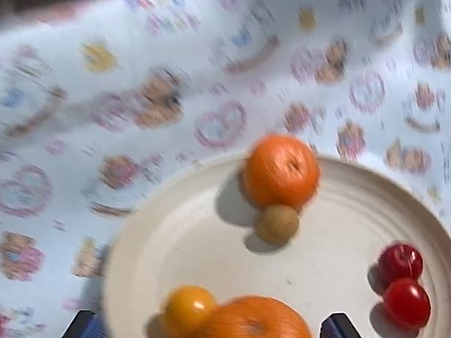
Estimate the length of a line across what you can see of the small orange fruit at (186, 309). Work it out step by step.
Physical size ~ 2.7 cm
Edges: (169, 335), (201, 287)
Size in the image = sqrt((201 - 169)**2 + (335 - 287)**2) = 58 px
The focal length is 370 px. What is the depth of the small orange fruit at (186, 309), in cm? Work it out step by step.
Distance = focal length * physical size / size in the image = 370 * 2.7 / 58 = 17.2 cm
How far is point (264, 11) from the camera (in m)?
0.189
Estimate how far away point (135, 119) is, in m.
0.201
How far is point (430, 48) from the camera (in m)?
0.253
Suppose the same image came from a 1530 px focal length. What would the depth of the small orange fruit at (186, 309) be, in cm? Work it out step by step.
Distance = focal length * physical size / size in the image = 1530 * 2.7 / 58 = 71.2 cm
